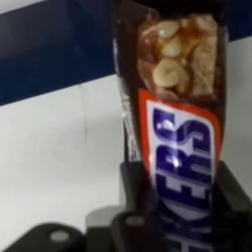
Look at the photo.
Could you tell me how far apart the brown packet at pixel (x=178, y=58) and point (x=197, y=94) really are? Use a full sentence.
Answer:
The distance of the brown packet at pixel (x=178, y=58) from point (x=197, y=94) is about 1.1 centimeters.
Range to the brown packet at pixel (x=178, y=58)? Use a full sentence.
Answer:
The estimated depth of the brown packet at pixel (x=178, y=58) from the camera is 14.4 centimeters.
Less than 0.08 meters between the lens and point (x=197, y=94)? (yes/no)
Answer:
No.
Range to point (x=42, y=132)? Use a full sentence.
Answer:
Seen from the camera, point (x=42, y=132) lies at a depth of 21.8 centimeters.
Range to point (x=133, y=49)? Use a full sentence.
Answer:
Seen from the camera, point (x=133, y=49) lies at a depth of 14.7 centimeters.
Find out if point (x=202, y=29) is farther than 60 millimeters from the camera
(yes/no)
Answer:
Yes.
